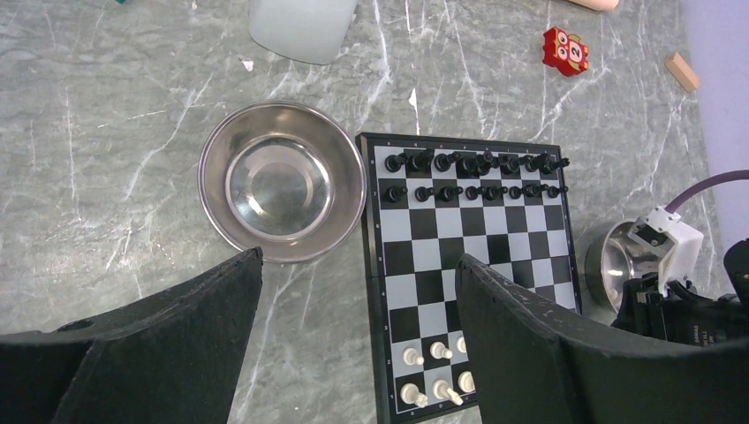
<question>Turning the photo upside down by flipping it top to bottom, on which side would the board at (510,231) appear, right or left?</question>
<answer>right</answer>
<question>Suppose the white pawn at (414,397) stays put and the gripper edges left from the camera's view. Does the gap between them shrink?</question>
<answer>no</answer>
